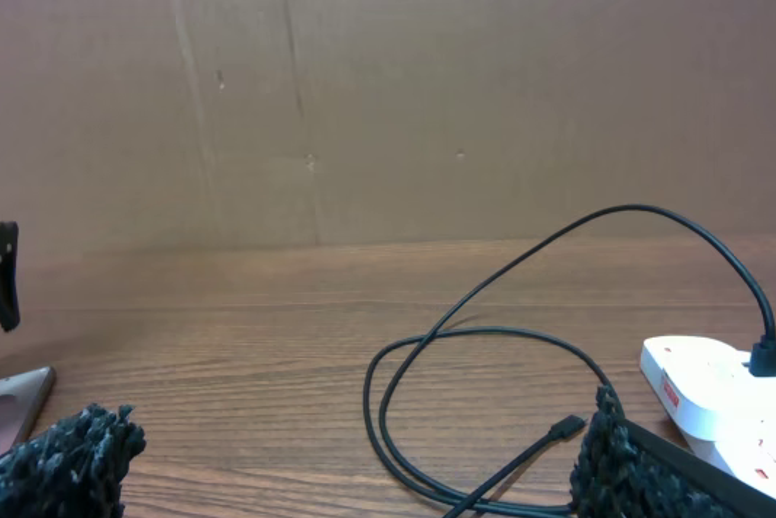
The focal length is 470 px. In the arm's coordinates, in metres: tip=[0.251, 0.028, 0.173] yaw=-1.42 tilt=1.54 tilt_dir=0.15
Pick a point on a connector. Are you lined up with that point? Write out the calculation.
Connector: pixel (766, 358)
Where the gripper would land if lowered straight down: below the picture
Offset right in the picture ≈ 0.218 m
Offset up in the picture ≈ 0.142 m
Picture right, in the arm's axes = (cos(yaw), sin(yaw)) = (cos(-1.42), sin(-1.42)) = (0.150, -0.989)
Picture up, in the arm's axes = (-sin(yaw), cos(yaw)) = (0.989, 0.150)
Move = offset right × picture right + offset up × picture up = 0.218 × (0.150, -0.989) + 0.142 × (0.989, 0.150) = (0.173, -0.194) m
Target = tip + move = (0.251, 0.028) + (0.173, -0.194) = (0.424, -0.166) m
Distance to move = √(0.173² + (-0.194)²) = 0.260 m
Lined up (within 0.02 m)? 0.260 ≥ 0.02, so no
